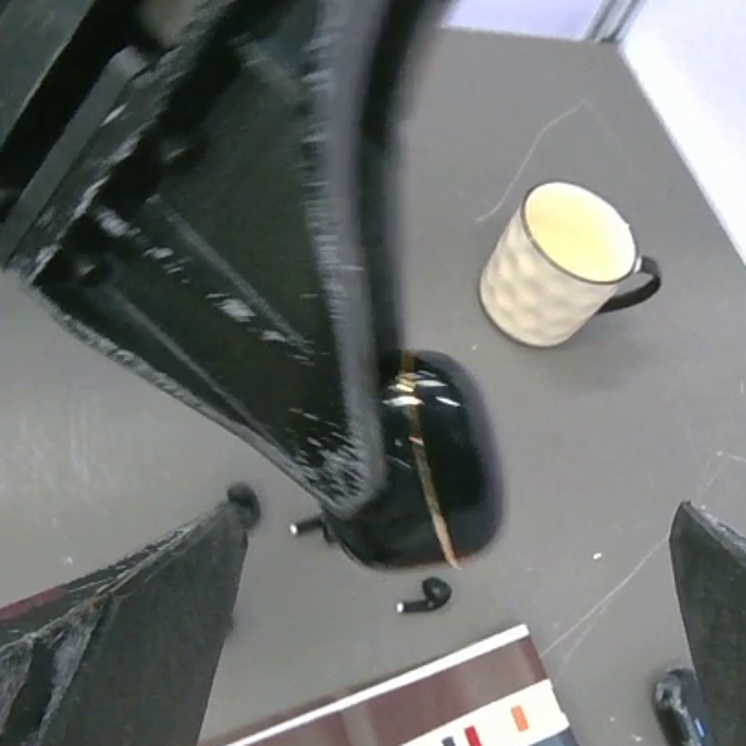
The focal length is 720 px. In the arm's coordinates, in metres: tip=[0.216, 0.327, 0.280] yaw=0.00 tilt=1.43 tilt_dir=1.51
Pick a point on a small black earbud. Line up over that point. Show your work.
Small black earbud: pixel (436, 590)
Going straight down, the gripper lands at: (424, 557)
Gap right in the image ≈ 0.087 m
Gap up in the image ≈ 0.076 m (measured parallel to the ground, though from here the point appears below the landing spot)
Image right, in the arm's axes = (cos(yaw), sin(yaw)) = (cos(0.00), sin(0.00)) = (1.000, 0.000)
Image up, in the arm's axes = (-sin(yaw), cos(yaw)) = (0.000, 1.000)
Move = gap right × image right + gap up × image up = 0.087 × (1.000, 0.000) + 0.076 × (0.000, 1.000) = (0.087, 0.076) m
Target = tip + move = (0.216, 0.327) + (0.087, 0.076) = (0.303, 0.403) m
Distance to move = √(0.087² + 0.076²) = 0.116 m
Lined up before the move (within 0.02 m)? 0.116 ≥ 0.02, so no
